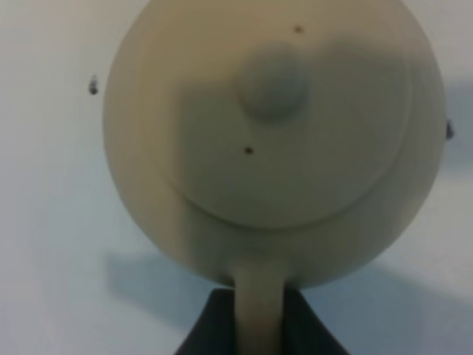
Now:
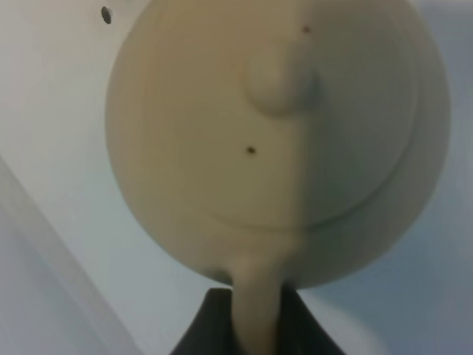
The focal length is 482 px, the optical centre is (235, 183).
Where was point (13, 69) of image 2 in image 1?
out of view
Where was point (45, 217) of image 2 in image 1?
out of view
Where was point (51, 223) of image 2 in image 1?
out of view
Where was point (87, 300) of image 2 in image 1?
out of view
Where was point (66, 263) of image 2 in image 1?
out of view
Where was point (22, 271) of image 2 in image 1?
out of view
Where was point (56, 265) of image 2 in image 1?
out of view
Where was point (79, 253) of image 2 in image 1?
out of view
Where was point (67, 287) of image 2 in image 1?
out of view
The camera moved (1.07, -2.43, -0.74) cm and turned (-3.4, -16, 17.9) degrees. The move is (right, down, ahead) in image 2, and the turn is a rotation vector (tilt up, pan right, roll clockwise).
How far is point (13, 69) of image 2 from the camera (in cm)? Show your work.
Same point in image 1: out of view, so can't triangulate
Estimated depth ≈ 32.5 cm
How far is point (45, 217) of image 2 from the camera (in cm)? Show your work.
Same point in image 1: out of view, so can't triangulate
Estimated depth ≈ 37.3 cm
